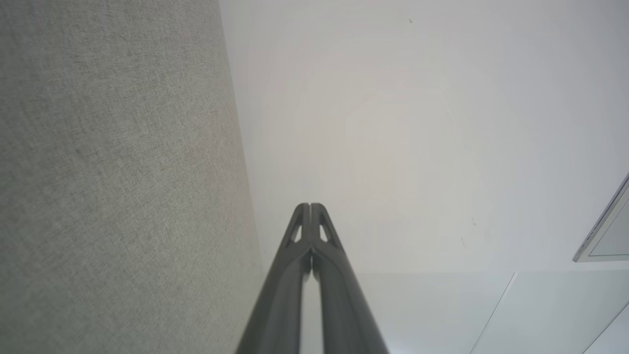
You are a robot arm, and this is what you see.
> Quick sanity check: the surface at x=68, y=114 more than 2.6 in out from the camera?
yes
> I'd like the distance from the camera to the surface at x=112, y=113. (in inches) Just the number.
6.1
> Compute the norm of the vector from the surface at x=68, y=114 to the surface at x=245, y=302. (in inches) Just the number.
14.8
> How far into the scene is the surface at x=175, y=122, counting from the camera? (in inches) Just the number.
8.8
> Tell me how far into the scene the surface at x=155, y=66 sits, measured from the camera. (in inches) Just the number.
7.8
